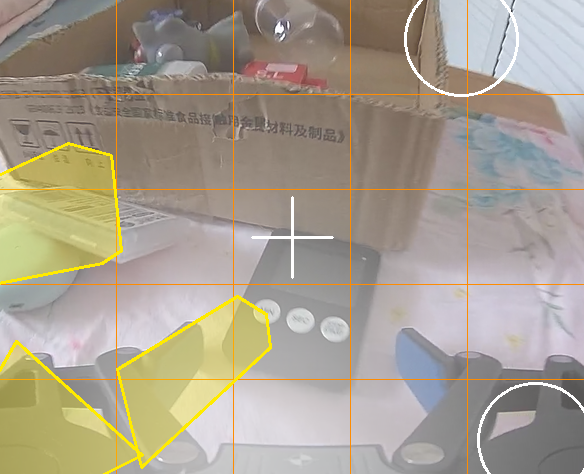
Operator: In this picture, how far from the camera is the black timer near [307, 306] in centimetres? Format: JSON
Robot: {"result_cm": 16.8}
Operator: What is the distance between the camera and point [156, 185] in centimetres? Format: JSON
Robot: {"result_cm": 19.8}
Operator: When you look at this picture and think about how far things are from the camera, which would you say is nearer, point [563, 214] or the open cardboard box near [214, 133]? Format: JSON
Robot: {"result": "open cardboard box near [214, 133]"}
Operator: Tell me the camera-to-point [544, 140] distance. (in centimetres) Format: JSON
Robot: {"result_cm": 27.5}
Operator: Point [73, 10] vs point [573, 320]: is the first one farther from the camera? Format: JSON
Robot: {"result": true}
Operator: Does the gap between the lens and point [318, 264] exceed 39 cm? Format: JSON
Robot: {"result": false}
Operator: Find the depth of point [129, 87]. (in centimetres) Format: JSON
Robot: {"result_cm": 16.0}
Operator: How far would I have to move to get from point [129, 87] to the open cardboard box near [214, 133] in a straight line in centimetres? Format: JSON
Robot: {"result_cm": 4.3}
